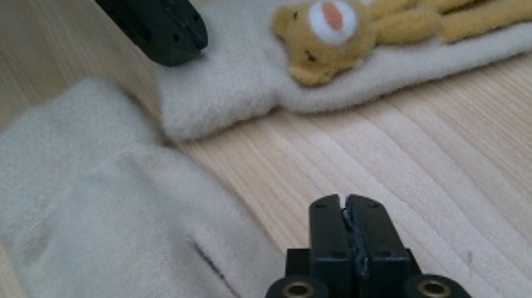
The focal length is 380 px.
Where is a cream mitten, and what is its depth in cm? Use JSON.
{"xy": [147, 258], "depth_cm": 12.9}
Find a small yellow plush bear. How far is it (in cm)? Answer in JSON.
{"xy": [332, 30], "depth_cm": 16.3}
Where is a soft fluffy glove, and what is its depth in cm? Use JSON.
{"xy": [219, 90], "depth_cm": 17.4}
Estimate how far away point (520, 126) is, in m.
0.173
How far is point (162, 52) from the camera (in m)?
0.164
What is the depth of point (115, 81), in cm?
19.6
